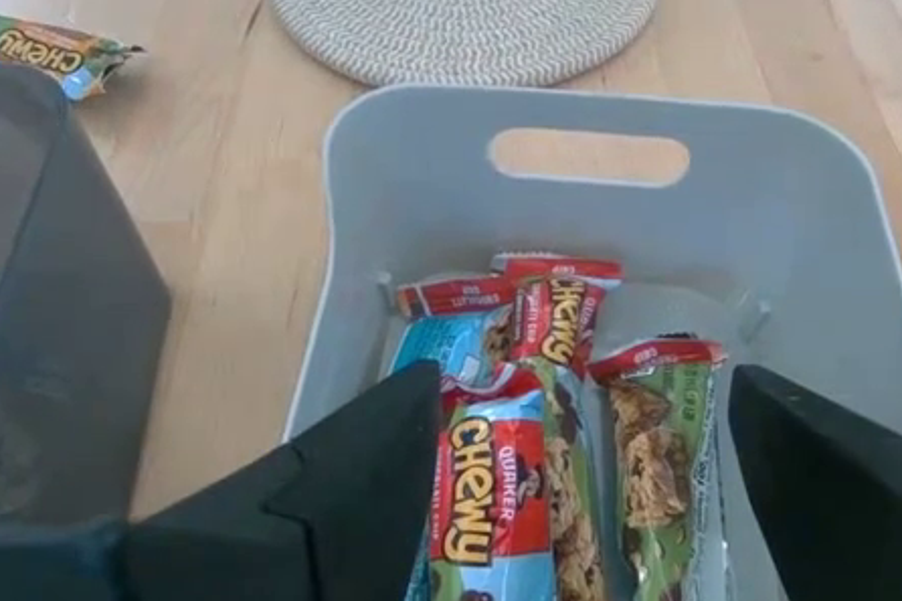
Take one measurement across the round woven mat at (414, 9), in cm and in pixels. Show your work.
True size ≈ 17.9 cm
Edges: (276, 9), (652, 9)
Apparent size = 652 − 276 = 376 px
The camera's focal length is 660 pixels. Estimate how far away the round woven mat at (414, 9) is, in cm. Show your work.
Depth = focal length × true size ÷ apparent size = 660 × 17.9 ÷ 376 = 31.4 cm
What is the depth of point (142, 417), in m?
0.202
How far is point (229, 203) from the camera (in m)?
0.252
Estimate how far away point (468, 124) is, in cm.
18.3
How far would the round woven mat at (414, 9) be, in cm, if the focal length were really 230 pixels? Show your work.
Depth = focal length × true size ÷ apparent size = 230 × 17.9 ÷ 376 = 10.9 cm
